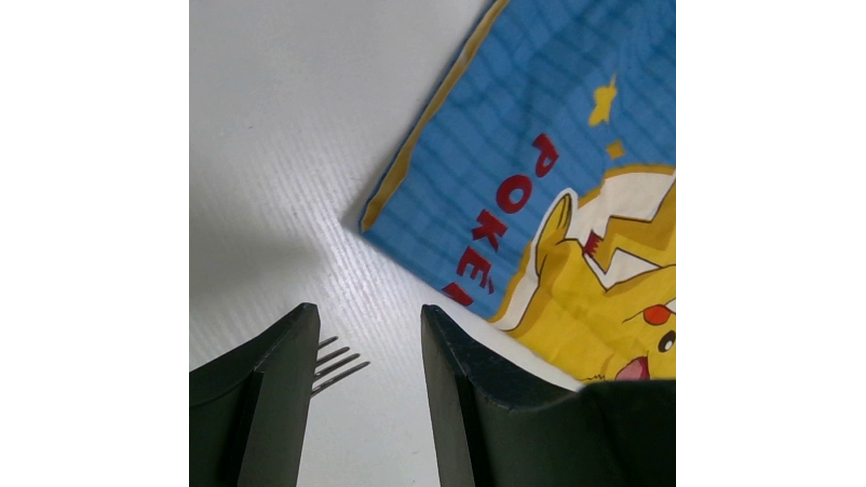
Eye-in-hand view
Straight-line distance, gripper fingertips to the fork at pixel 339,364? I'd put it at 53 mm.
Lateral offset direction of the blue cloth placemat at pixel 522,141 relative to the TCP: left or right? That's right.
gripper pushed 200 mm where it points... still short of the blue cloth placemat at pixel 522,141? no
